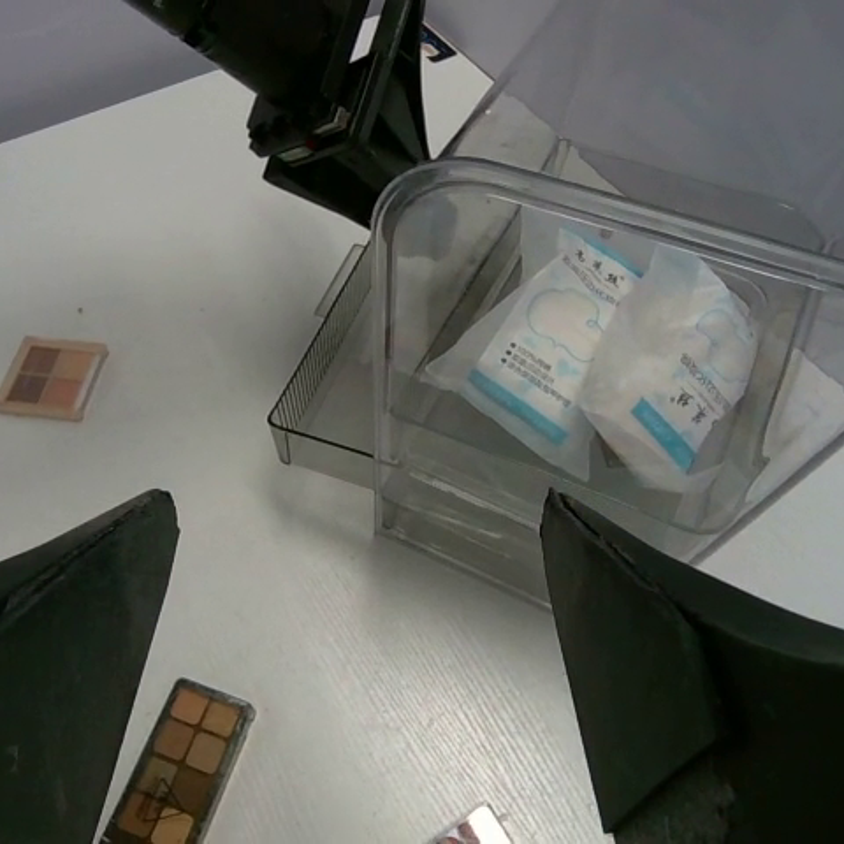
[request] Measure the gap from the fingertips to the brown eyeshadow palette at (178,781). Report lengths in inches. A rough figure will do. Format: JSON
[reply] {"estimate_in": 13}
